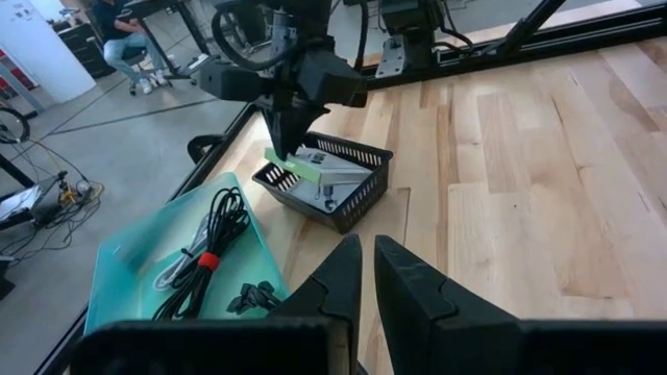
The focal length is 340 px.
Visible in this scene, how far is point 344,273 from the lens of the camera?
3.01 inches

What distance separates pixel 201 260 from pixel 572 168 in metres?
0.514

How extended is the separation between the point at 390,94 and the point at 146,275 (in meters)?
0.590

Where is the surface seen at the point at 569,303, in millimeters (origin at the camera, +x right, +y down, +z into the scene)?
(222, 107, 318)

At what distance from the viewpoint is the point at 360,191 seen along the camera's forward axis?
44.7 centimetres

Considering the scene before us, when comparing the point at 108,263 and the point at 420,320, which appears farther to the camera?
the point at 108,263

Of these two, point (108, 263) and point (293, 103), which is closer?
point (293, 103)

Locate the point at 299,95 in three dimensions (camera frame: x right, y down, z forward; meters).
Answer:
(-0.039, -0.103, 0.364)

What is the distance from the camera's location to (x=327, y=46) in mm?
371

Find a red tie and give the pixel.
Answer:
[203,255]

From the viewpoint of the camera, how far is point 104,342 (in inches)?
1.37

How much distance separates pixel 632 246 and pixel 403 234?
23.7 centimetres

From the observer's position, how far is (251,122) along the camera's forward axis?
84.6cm

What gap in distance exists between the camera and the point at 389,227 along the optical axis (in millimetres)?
462

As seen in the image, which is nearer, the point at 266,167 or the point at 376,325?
the point at 376,325

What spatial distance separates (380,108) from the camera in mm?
719

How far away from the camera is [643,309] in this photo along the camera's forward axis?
29.4 cm

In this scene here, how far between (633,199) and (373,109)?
468 mm
